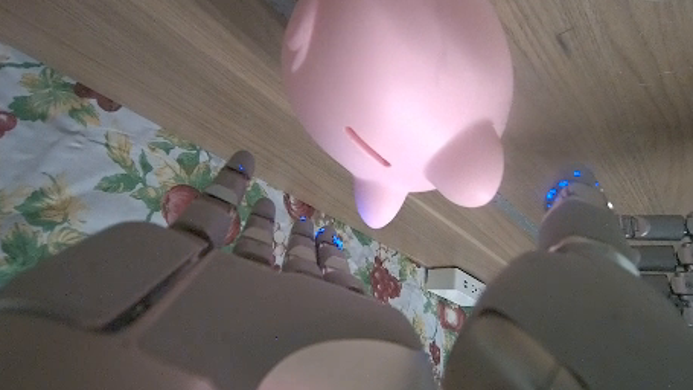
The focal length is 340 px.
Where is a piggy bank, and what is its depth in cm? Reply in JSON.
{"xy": [398, 72], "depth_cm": 14.7}
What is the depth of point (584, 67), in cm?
24.8
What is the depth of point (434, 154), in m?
0.17
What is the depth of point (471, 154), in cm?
16.3
